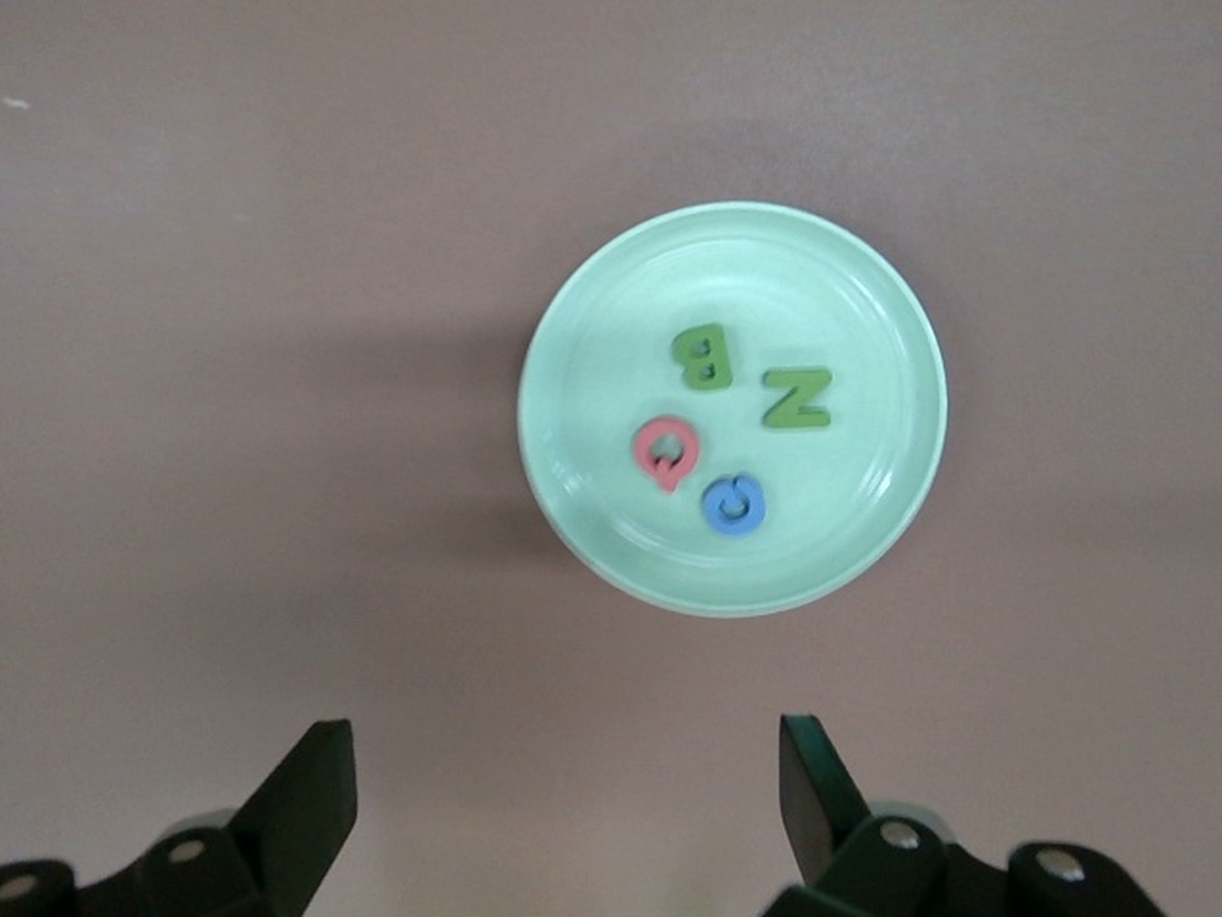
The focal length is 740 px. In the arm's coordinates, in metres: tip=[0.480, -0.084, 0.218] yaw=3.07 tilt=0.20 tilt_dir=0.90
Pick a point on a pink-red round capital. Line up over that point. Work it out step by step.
Pink-red round capital: at (665, 453)
Going straight down, the gripper lands at: (638, 462)
Error right in the picture ≈ 0.013 m
Error up in the picture ≈ 0.003 m
Picture right, in the arm's axes = (cos(yaw), sin(yaw)) = (cos(3.07), sin(3.07)) = (-0.997, 0.072)
Picture up, in the arm's axes = (-sin(yaw), cos(yaw)) = (-0.072, -0.997)
Move = error right · picture right + error up · picture up = 0.013 · (-0.997, 0.072) + 0.003 · (-0.072, -0.997) = (-0.013, -0.002) m
Target = tip + move = (0.480, -0.084) + (-0.013, -0.002) = (0.467, -0.086) m
Length of the move = √((-0.013)² + (-0.002)²) = 0.013 m
Lined up before the move (within 0.02 m)? 0.013 < 0.02, so yes
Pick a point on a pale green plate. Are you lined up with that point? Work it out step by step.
Pale green plate: at (839, 287)
Going straight down, the gripper lands at: (638, 462)
Error right in the picture ≈ 0.092 m
Error up in the picture ≈ 0.084 m
Picture right, in the arm's axes = (cos(yaw), sin(yaw)) = (cos(3.07), sin(3.07)) = (-0.997, 0.072)
Picture up, in the arm's axes = (-sin(yaw), cos(yaw)) = (-0.072, -0.997)
Move = error right · picture right + error up · picture up = 0.092 · (-0.997, 0.072) + 0.084 · (-0.072, -0.997) = (-0.098, -0.077) m
Target = tip + move = (0.480, -0.084) + (-0.098, -0.077) = (0.382, -0.161) m
Length of the move = √((-0.098)² + (-0.077)²) = 0.125 m
Lined up (within 0.02 m)? 0.125 ≥ 0.02, so no
